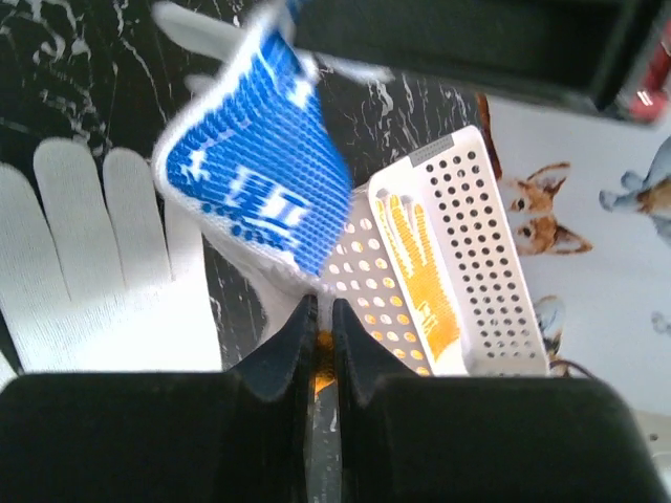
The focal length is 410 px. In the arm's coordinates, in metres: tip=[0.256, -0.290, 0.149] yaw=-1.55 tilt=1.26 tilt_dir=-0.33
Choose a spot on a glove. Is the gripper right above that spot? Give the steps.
Glove: pixel (99, 298)
Spot straight below the gripper: (161, 322)
Offset right in the image: about -0.035 m
Offset up in the image: about 0.011 m
Image right, in the arm's axes = (cos(yaw), sin(yaw)) = (cos(-1.55), sin(-1.55)) = (0.021, -1.000)
Image up, in the arm's axes = (-sin(yaw), cos(yaw)) = (1.000, 0.021)
Move = offset right * image right + offset up * image up = -0.035 * (0.021, -1.000) + 0.011 * (1.000, 0.021) = (0.010, 0.035) m
Goal = tip + move = (0.256, -0.290) + (0.010, 0.035) = (0.266, -0.255) m
Distance to move = sqrt(0.010^2 + 0.035^2) = 0.036 m
Lined up (within 0.02 m)? 0.036 >= 0.02, so no
